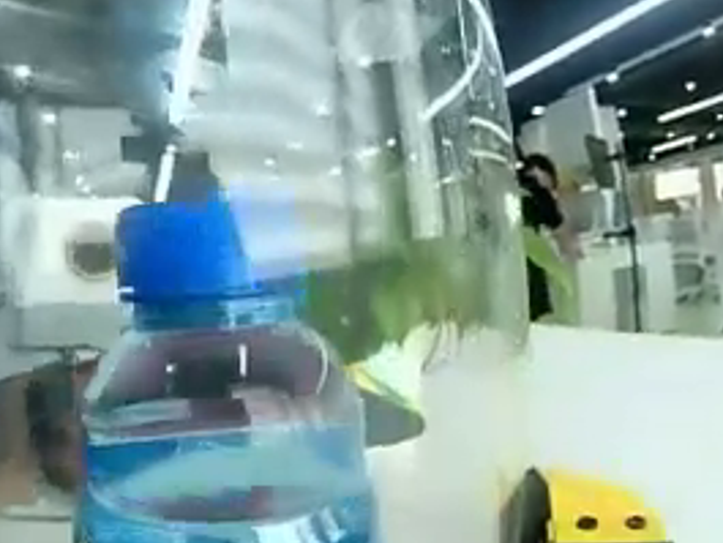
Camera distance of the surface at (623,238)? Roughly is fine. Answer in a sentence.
The estimated depth of the surface at (623,238) from the camera is 375cm.
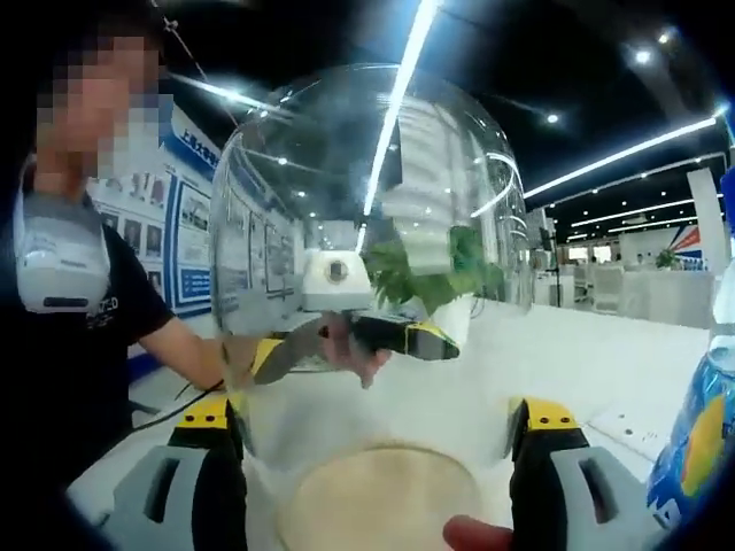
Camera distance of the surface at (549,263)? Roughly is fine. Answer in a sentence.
The estimated depth of the surface at (549,263) from the camera is 310cm.
